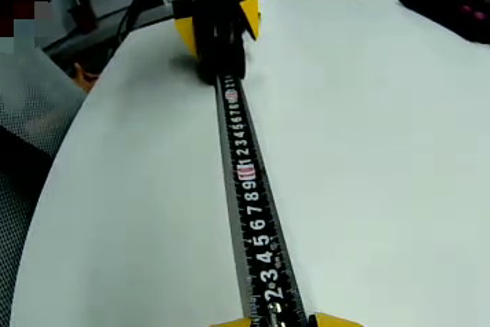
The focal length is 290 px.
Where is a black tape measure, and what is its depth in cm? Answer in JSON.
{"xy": [277, 315], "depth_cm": 11.6}
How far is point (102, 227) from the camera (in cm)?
16.6
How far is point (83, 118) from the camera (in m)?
0.27
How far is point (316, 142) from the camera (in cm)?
20.7
